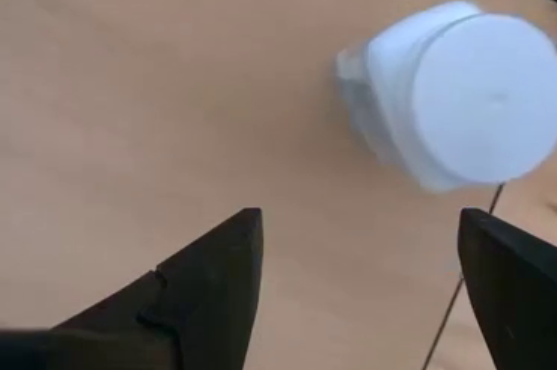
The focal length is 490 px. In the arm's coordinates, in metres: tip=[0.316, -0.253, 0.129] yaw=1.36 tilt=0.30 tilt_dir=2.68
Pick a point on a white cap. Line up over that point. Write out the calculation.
White cap: at (490, 87)
Where the gripper would land: (328, 174)
Offset right in the picture: about 0.028 m
Offset up in the picture: about 0.031 m
Picture right, in the arm's axes = (cos(yaw), sin(yaw)) = (cos(1.36), sin(1.36)) = (0.209, 0.978)
Picture up, in the arm's axes = (-sin(yaw), cos(yaw)) = (-0.978, 0.209)
Move = offset right * picture right + offset up * picture up = 0.028 * (0.209, 0.978) + 0.031 * (-0.978, 0.209) = (-0.024, 0.034) m
New position = tip + move = (0.316, -0.253) + (-0.024, 0.034) = (0.292, -0.219) m
Length of the move = sqrt((-0.024)^2 + 0.034^2) = 0.042 m
Already lined up (within 0.02 m)? 0.042 >= 0.02, so no
